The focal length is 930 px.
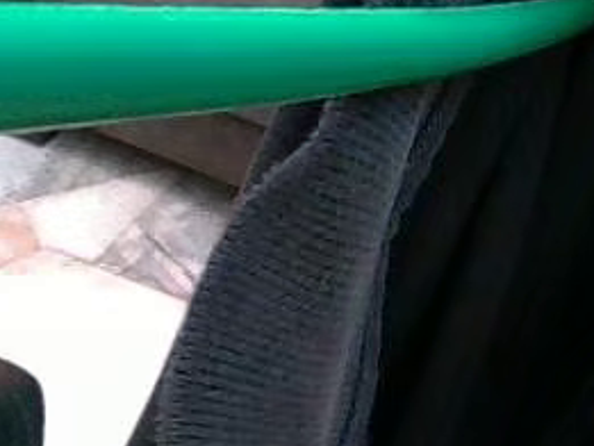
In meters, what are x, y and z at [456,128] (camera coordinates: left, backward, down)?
(-0.018, -0.109, -0.011)

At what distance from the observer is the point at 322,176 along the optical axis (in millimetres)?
85

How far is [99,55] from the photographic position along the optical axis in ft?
0.21

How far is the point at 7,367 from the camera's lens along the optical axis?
0.306 feet

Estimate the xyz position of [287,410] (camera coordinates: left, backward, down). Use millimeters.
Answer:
(1, -88, 18)

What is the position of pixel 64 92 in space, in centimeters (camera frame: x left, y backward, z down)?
(1.5, -6.2, -0.9)

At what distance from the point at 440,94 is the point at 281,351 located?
0.105ft

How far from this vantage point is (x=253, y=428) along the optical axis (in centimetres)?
8.8

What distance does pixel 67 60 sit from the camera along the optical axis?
0.06 meters

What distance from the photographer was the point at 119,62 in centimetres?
6.8

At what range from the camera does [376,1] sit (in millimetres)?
90

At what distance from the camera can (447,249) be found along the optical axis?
118 millimetres

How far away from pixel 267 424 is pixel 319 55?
3.5 cm

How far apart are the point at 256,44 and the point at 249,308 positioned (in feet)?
0.08

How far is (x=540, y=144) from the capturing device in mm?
117
